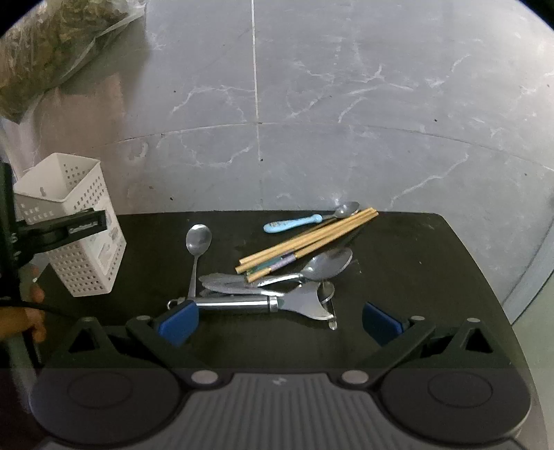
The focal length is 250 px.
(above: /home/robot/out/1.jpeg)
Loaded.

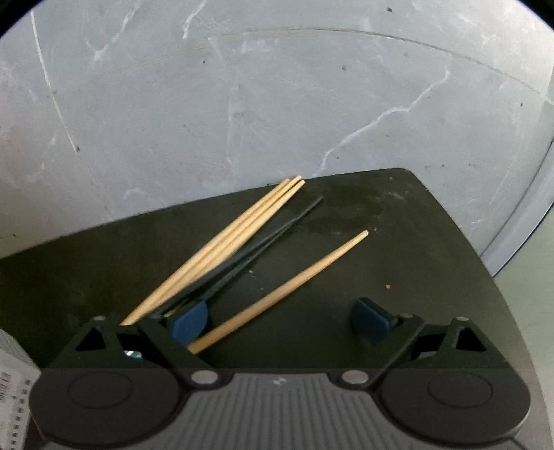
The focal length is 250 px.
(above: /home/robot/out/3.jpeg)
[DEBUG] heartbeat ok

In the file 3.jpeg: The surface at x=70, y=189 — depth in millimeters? Roughly 178 mm.
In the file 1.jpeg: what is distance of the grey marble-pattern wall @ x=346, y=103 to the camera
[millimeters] Roughly 305 mm.
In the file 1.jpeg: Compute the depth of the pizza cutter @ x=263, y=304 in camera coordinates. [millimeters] Roughly 256 mm.
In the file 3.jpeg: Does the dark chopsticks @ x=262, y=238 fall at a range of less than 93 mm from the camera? No.
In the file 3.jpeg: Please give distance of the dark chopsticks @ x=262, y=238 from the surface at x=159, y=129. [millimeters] Roughly 118 mm.
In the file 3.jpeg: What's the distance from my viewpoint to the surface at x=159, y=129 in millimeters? Roughly 170 mm.
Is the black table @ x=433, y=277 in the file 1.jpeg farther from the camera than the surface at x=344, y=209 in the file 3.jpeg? Yes.
